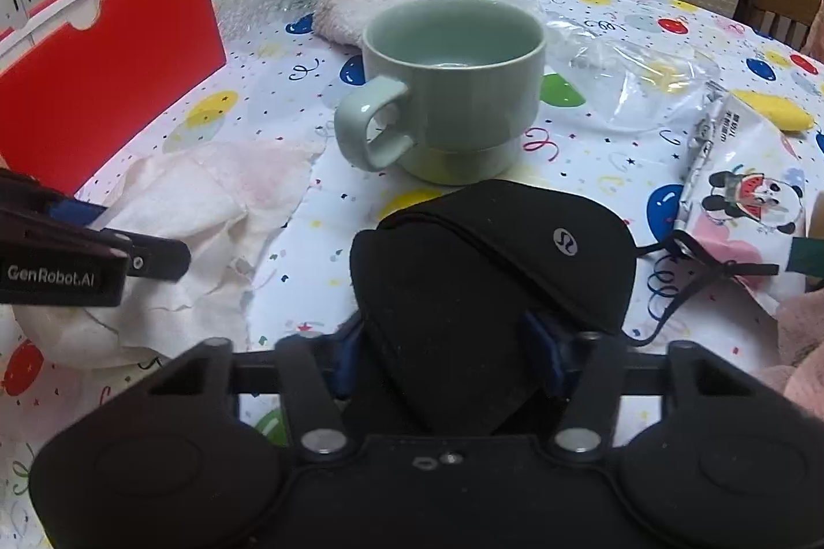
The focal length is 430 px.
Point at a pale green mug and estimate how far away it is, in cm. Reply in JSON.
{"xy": [428, 45], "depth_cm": 22.0}
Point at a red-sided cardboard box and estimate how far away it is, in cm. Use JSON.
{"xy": [114, 53], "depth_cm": 21.2}
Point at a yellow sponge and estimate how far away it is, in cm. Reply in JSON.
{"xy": [780, 111], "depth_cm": 25.9}
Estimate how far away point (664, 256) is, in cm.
19.3
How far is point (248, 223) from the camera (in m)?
0.19
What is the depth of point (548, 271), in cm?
15.9
